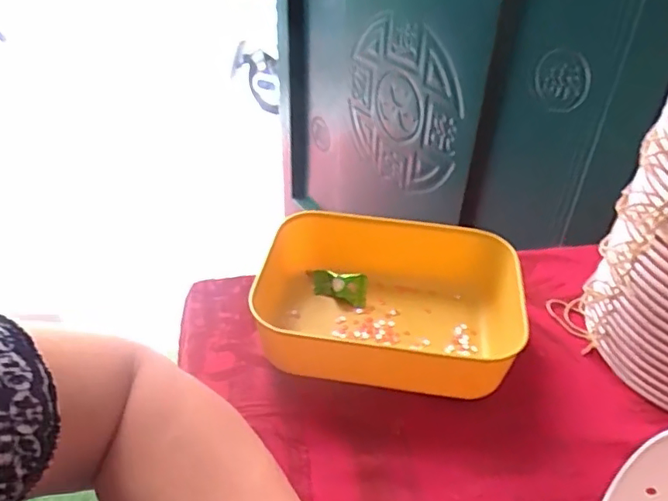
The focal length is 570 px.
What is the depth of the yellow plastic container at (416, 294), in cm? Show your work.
Edge pixels: (250, 287), (529, 326)
True size ≈ 21.7 cm
Size in pixels = √((529 − 250)² + (326 − 287)²) = 282 px
Depth = focal length × true size / size in pixels = 570 × 21.7 / 282 = 43.9 cm
